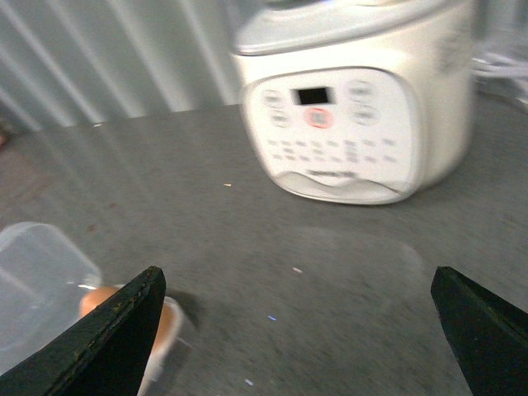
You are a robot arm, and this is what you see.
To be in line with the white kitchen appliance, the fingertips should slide six centimetres to the right.
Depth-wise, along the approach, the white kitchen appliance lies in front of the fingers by seventeen centimetres.
